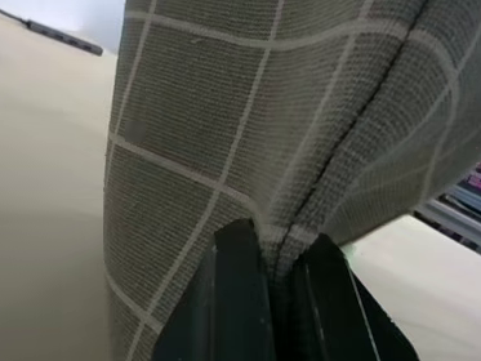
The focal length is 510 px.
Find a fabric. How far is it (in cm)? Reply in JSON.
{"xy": [352, 126], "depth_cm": 7.8}
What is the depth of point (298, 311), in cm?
6.8
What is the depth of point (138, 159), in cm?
14.0
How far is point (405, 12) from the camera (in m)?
0.079
